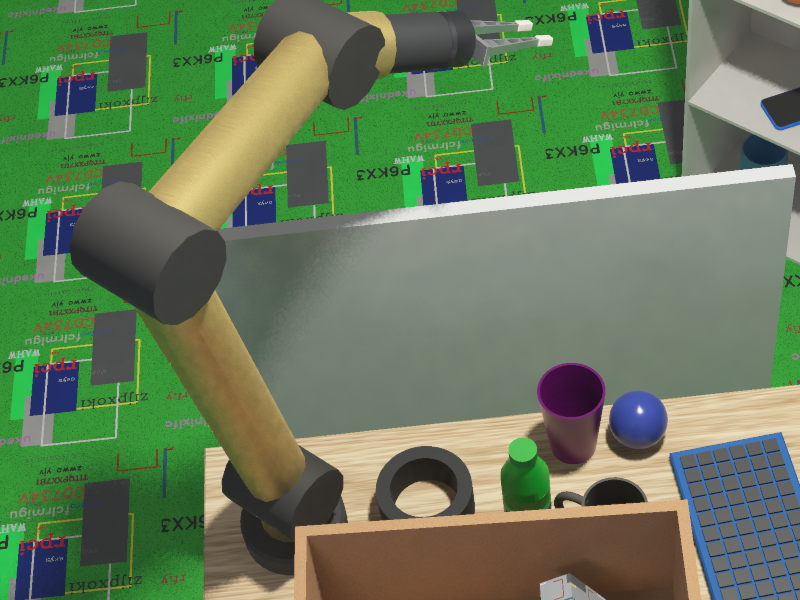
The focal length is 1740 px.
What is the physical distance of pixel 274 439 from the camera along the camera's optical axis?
1754 millimetres

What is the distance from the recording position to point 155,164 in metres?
3.348

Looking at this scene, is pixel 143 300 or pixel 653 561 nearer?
pixel 143 300

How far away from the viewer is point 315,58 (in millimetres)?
1686

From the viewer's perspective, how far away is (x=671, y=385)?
2.397 m

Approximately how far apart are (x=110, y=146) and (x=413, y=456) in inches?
63.54

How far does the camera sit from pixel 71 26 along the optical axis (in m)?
3.606

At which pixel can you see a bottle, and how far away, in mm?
[525,478], 1826 mm

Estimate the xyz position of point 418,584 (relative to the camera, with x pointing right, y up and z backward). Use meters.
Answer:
(0.020, -0.305, -1.861)

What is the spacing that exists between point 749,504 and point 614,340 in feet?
1.432

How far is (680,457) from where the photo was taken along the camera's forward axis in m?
1.960

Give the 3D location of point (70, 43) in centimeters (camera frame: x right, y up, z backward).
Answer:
(-67.9, 52.8, -357.6)

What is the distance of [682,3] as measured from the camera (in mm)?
3465

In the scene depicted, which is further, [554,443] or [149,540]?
[149,540]

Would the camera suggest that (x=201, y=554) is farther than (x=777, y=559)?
Yes

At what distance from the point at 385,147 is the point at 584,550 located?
5.309ft

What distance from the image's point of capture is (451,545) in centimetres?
179.5

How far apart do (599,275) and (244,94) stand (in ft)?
2.334
